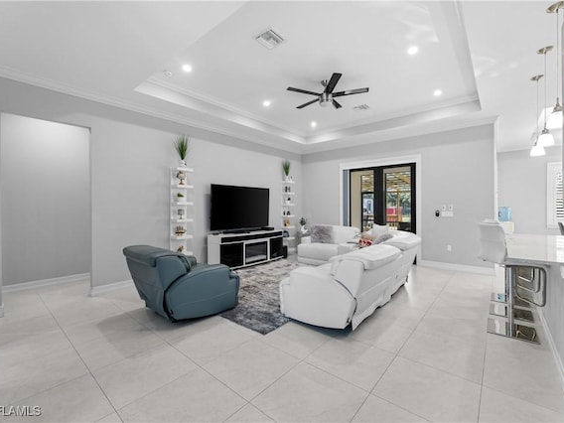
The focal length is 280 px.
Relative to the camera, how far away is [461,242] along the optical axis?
208 inches

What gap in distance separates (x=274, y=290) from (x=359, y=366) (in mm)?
2077

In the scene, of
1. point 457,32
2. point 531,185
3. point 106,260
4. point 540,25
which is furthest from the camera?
point 531,185

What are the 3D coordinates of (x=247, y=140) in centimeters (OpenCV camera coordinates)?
(-77, -163, 637)

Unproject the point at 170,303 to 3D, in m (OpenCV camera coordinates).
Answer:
(-1.15, 0.95, 2.89)

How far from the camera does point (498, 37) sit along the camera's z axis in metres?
2.60

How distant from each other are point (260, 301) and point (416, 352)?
1940mm

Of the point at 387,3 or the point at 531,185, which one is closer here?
the point at 387,3

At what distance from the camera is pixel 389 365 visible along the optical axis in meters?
2.19

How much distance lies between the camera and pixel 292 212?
25.2 feet

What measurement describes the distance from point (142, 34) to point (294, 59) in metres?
1.72

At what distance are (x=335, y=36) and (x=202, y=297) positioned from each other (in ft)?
10.6

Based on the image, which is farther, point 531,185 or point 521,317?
point 531,185

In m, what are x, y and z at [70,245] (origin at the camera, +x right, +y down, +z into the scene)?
(-3.68, 0.60, 4.93)

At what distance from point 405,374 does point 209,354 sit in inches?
62.8

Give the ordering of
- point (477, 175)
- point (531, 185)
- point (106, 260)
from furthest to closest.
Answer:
point (531, 185) → point (477, 175) → point (106, 260)

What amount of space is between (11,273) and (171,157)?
294 centimetres

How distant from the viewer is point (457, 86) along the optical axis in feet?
14.0

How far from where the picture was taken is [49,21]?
102 inches

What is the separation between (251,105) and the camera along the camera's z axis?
5.16 metres

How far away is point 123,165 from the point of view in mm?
4374

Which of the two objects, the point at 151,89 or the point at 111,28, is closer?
the point at 111,28

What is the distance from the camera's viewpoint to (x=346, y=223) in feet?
23.8
